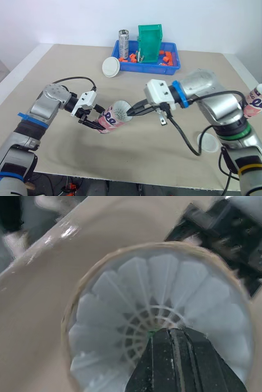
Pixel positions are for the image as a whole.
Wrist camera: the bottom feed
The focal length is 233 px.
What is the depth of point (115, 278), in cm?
10.4
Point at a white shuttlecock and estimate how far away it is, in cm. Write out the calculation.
Pixel: (137, 301)
Edges: (67, 358), (246, 292)
Size in pixels = √((246 − 67)² + (358 − 292)²) = 191 px
True size ≈ 8.4 cm
Depth = focal length × true size ÷ size in pixels = 233 × 8.4 ÷ 191 = 10.2 cm
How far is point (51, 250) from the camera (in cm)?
24.7
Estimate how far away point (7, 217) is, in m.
0.94
